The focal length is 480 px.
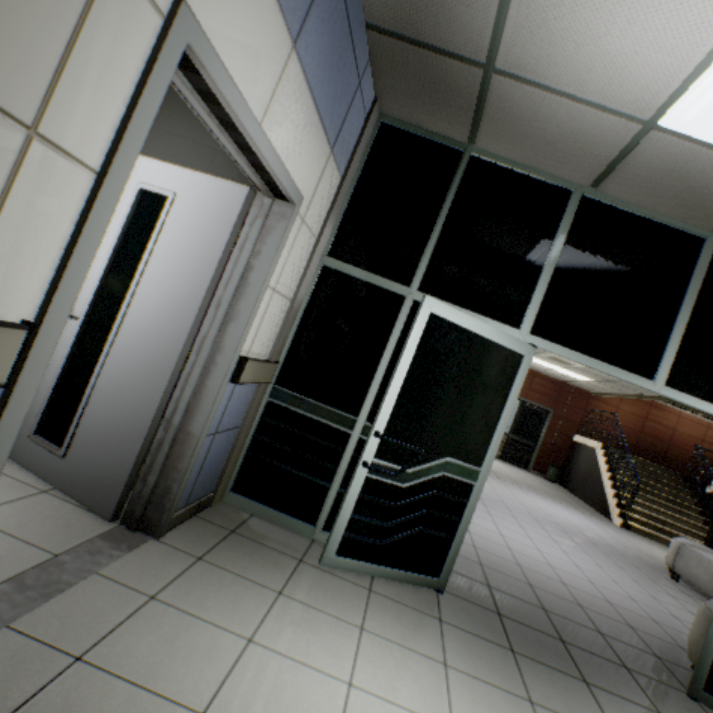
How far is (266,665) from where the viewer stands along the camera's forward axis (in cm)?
216

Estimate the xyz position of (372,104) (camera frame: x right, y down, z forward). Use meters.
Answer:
(0.13, -1.92, 3.63)

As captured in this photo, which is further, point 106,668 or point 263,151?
point 263,151

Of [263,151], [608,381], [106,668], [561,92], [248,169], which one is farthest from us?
[608,381]

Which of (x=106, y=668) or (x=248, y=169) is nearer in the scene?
(x=106, y=668)

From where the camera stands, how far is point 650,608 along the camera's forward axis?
17.0 ft

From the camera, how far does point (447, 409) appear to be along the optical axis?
346 centimetres

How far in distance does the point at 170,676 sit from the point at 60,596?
618 millimetres

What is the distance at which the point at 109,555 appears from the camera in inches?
101

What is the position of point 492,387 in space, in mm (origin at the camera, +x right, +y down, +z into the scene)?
(1035, 227, 3543)

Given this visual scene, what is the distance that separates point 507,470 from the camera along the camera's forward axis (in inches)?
545

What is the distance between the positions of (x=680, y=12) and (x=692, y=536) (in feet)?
42.5

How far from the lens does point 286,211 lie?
290 centimetres

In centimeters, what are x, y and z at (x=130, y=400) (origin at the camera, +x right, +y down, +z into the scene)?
(-130, 25, 294)

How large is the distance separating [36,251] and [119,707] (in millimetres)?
1509

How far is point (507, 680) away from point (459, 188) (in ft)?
11.0

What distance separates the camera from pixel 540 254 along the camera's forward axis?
3.63m

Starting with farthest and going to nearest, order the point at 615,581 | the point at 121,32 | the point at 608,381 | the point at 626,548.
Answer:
the point at 608,381
the point at 626,548
the point at 615,581
the point at 121,32

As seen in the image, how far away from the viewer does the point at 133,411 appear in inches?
115

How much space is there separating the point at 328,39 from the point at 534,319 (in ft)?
7.63

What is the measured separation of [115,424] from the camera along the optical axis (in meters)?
2.95

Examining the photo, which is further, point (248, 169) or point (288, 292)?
point (288, 292)

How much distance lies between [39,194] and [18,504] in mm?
2124
